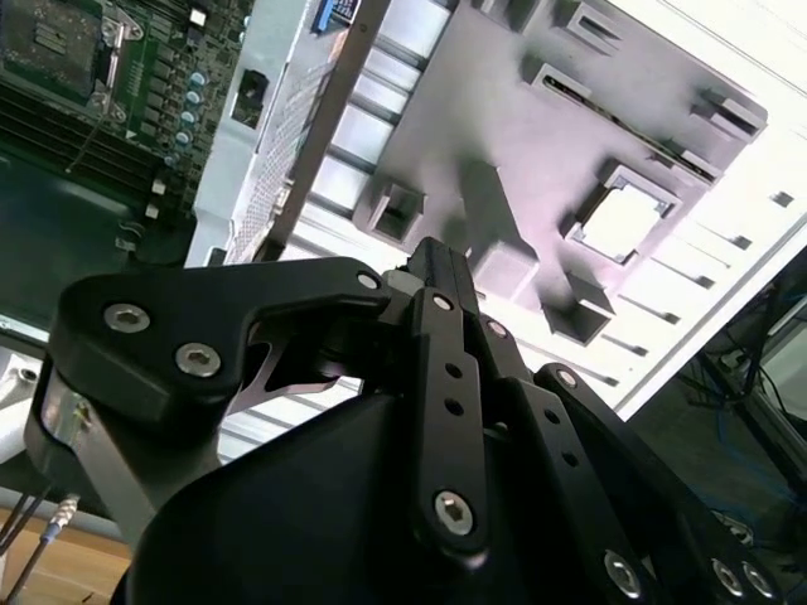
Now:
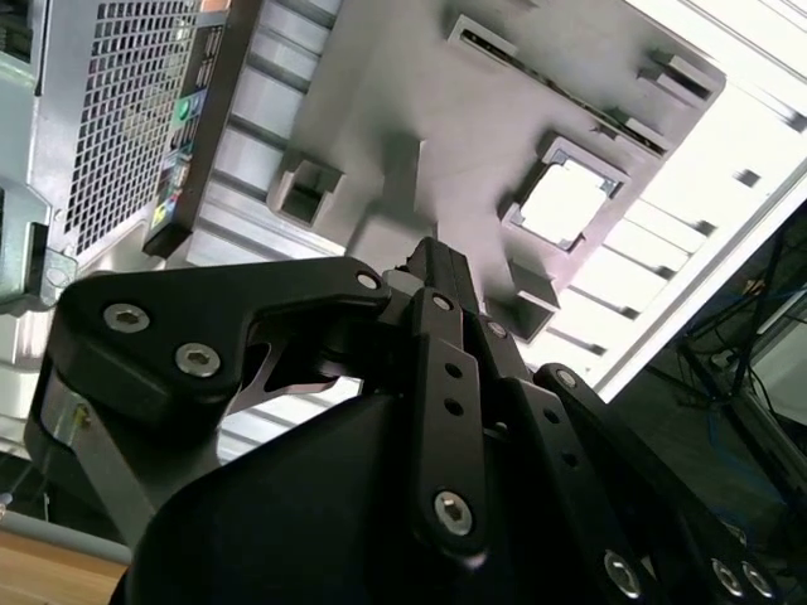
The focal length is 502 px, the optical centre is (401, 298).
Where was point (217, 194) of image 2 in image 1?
[311, 214]
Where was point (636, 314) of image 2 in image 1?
[676, 319]
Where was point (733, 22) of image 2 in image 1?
[776, 66]
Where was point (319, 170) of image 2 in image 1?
[405, 193]
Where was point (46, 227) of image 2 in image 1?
[224, 252]
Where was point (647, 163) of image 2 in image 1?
[695, 187]
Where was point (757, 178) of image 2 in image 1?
[790, 199]
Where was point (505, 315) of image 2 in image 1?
[562, 321]
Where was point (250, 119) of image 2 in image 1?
[346, 148]
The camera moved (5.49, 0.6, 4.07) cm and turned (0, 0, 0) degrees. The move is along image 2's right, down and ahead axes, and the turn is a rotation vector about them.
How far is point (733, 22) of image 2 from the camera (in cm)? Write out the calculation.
In image 1: (776, 66)
Lens distortion: small
Corrected for the turn = (776, 66) rotated by (0, 0, 0) degrees = (776, 66)
Shift in y = 66 − 22 = 44 px
Pixels from centre = 66 − 298 = -232 px
Depth = (focal length × move down − pixels from centre × move ahead) / shift = (502 × 0.6 − (-232) × 4.07) / 44 = (301.2 − (-944.24)) / 44 = 1245.44 / 44 = 28.3 cm
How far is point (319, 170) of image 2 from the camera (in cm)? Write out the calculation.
In image 1: (405, 193)
Lens distortion: small
Corrected for the turn = (405, 193) rotated by (0, 0, 0) degrees = (405, 193)
Shift in x = 405 − 319 = 86 px
Pixels from centre = 405 − 401 = 4 px
Depth = (focal length × move right − pixels from centre × move ahead) / shift = (502 × 5.49 − 4 × 4.07) / 86 = (2755.98 − 16.28) / 86 = 2739.7 / 86 = 31.9 cm
